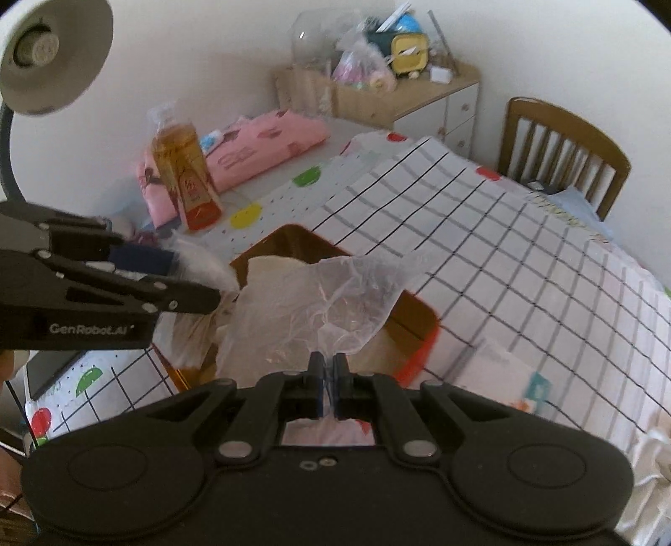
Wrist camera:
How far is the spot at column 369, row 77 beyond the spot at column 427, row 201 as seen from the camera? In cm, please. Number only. 20.2
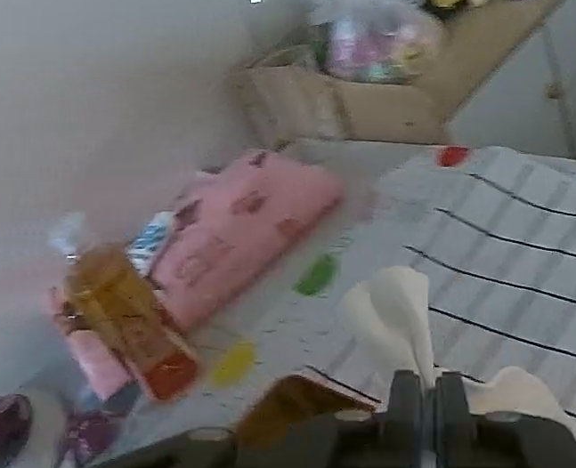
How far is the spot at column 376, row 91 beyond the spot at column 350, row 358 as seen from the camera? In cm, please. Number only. 24.2
